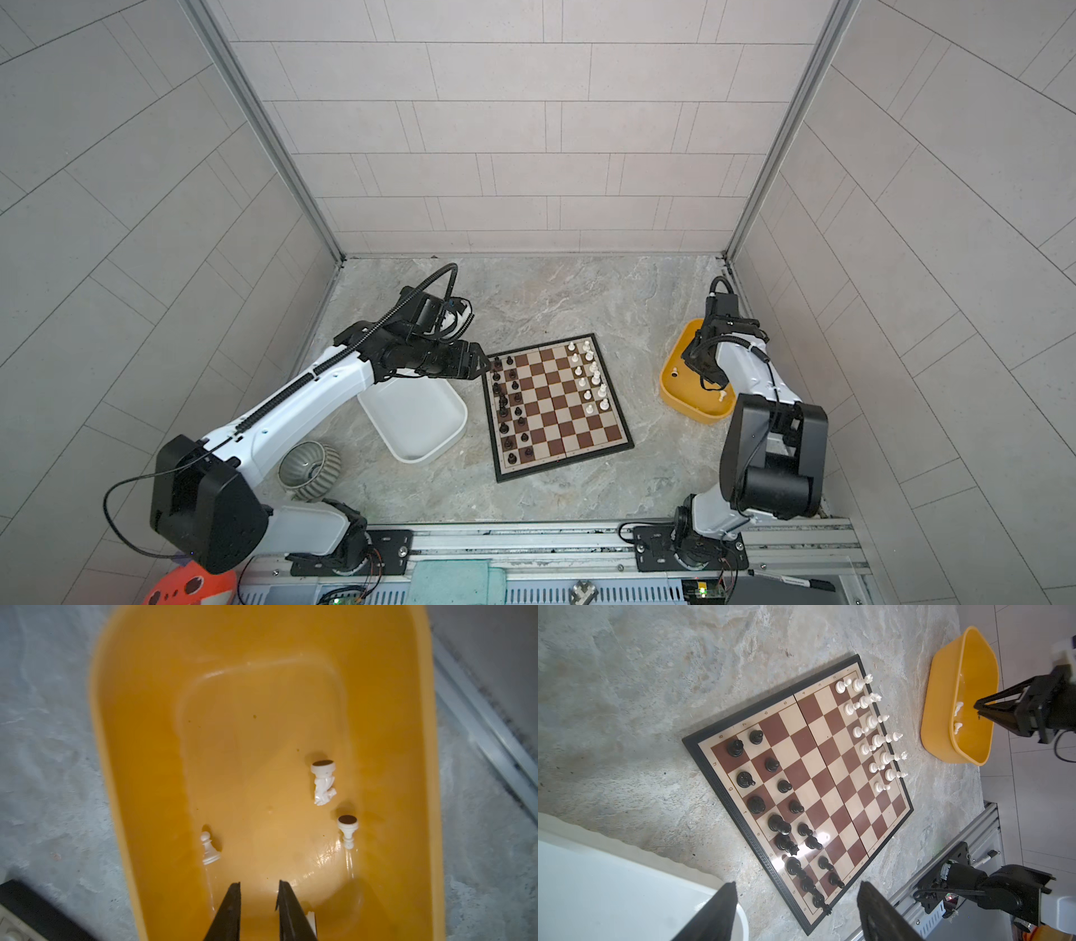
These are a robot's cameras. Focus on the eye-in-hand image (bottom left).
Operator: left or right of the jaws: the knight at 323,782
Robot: right
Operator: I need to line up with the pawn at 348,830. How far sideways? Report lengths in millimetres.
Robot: right: 70 millimetres
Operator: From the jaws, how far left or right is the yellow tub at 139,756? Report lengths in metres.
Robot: left: 0.075 metres
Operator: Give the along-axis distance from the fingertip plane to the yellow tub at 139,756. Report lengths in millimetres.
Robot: 55 millimetres
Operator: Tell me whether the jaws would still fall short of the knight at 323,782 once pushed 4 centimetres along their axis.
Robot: yes
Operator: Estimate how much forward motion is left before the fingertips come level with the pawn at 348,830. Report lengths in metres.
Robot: 0.053 metres
